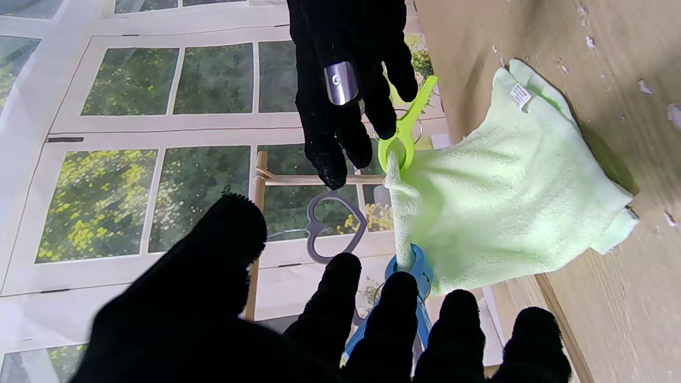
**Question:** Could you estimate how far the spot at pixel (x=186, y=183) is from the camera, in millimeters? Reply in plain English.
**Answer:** The camera sees the spot at pixel (x=186, y=183) at a depth of 587mm.

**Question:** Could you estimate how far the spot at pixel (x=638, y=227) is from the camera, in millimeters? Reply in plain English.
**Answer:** The camera sees the spot at pixel (x=638, y=227) at a depth of 227mm.

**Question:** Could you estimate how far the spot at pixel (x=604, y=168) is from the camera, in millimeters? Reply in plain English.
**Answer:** The camera sees the spot at pixel (x=604, y=168) at a depth of 250mm.

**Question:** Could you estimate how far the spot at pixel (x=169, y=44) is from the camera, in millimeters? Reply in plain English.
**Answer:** The camera sees the spot at pixel (x=169, y=44) at a depth of 711mm.

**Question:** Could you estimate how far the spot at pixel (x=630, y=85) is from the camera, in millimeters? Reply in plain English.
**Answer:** The camera sees the spot at pixel (x=630, y=85) at a depth of 220mm.

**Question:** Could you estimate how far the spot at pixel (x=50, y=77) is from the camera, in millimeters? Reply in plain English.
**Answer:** The camera sees the spot at pixel (x=50, y=77) at a depth of 651mm.

